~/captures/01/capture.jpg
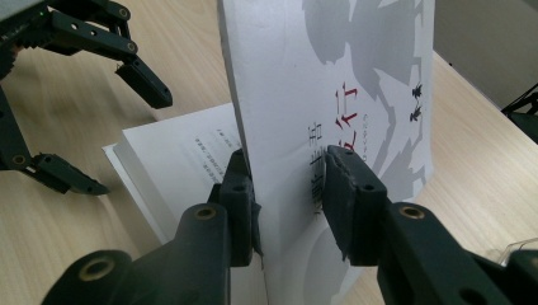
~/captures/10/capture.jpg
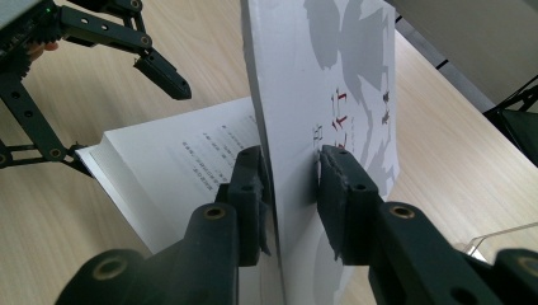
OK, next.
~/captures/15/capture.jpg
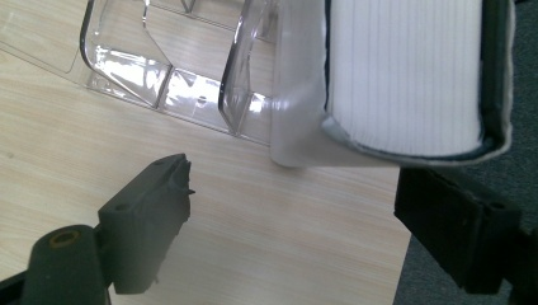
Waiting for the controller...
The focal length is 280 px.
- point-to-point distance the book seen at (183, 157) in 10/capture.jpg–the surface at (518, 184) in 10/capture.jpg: 425 millimetres
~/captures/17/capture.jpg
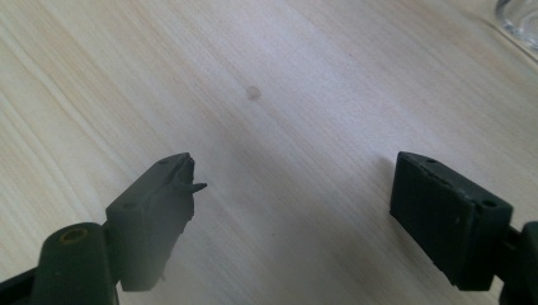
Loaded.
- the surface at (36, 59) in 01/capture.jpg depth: 225 millimetres
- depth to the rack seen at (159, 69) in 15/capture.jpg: 271 millimetres
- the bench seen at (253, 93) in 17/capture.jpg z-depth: 118 millimetres
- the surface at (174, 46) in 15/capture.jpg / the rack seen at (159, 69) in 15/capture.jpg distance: 27 millimetres
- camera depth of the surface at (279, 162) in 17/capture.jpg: 115 millimetres
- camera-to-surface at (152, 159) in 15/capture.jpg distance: 267 millimetres
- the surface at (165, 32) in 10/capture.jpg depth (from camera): 312 millimetres
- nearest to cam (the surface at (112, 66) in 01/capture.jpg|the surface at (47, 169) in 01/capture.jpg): the surface at (47, 169) in 01/capture.jpg
